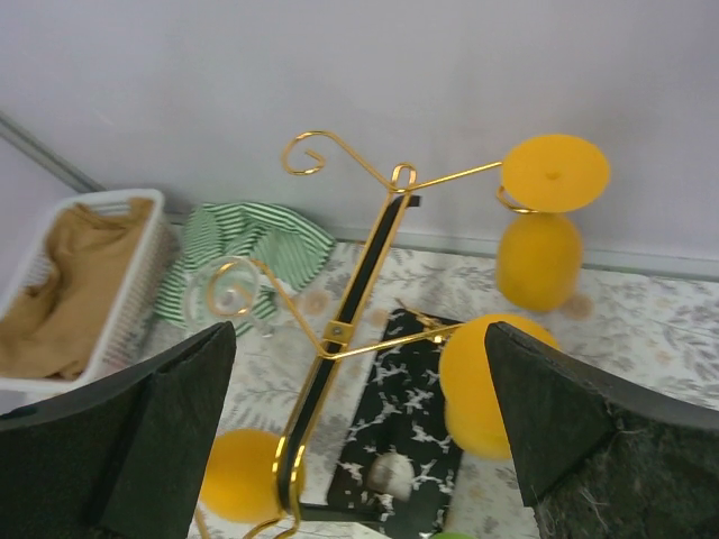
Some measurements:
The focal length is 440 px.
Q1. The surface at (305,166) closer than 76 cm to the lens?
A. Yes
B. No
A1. A

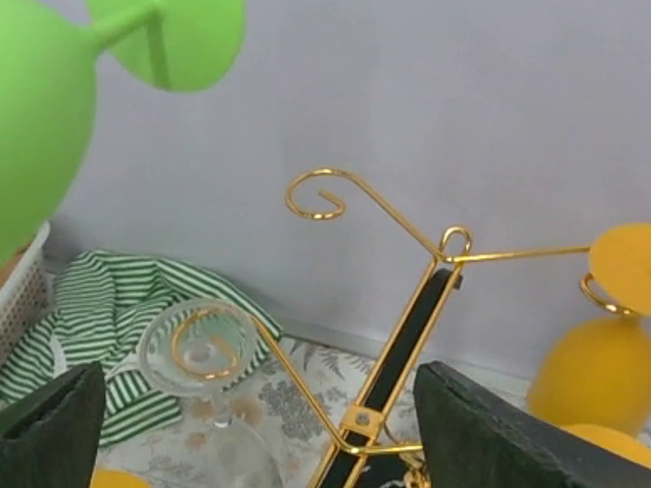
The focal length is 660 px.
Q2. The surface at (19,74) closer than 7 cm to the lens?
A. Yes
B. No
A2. B

